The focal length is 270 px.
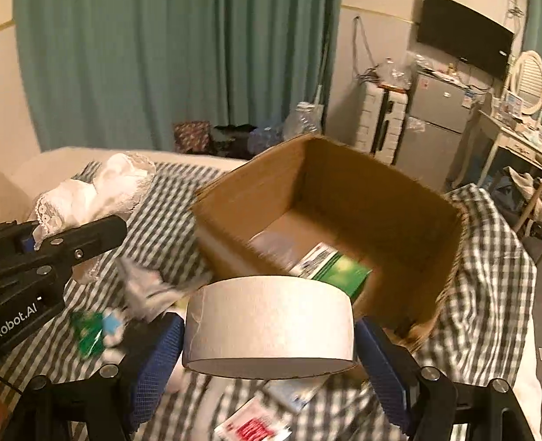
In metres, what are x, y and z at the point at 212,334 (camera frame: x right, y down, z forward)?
(-0.021, 0.040, 0.087)

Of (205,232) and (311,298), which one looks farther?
(205,232)

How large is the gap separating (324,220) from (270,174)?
0.143 metres

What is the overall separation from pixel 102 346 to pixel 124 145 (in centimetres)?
124.6

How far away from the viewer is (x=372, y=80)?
1.503 meters

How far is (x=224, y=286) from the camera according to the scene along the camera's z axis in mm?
96

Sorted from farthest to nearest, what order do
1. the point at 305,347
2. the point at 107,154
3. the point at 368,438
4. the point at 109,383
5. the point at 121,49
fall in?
1. the point at 121,49
2. the point at 107,154
3. the point at 368,438
4. the point at 305,347
5. the point at 109,383

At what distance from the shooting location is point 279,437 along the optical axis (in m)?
0.229

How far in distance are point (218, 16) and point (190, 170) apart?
6.059 feet

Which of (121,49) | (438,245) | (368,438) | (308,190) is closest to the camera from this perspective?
(368,438)

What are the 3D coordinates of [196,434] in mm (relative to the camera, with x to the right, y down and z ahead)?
(-87, 242, 230)

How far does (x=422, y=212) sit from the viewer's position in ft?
1.116

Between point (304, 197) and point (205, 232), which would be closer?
point (205, 232)

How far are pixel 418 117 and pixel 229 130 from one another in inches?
58.87

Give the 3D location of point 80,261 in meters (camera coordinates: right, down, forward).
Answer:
(-0.095, 0.018, 0.109)

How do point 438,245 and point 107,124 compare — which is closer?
point 438,245

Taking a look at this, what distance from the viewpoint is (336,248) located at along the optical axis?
1.410 feet

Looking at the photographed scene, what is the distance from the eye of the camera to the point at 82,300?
355mm

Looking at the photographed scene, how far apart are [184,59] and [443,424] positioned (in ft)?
6.732

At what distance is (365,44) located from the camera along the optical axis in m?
1.551

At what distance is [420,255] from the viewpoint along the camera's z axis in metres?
0.371

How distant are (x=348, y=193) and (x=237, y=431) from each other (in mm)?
372

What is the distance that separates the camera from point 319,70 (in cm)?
181.8
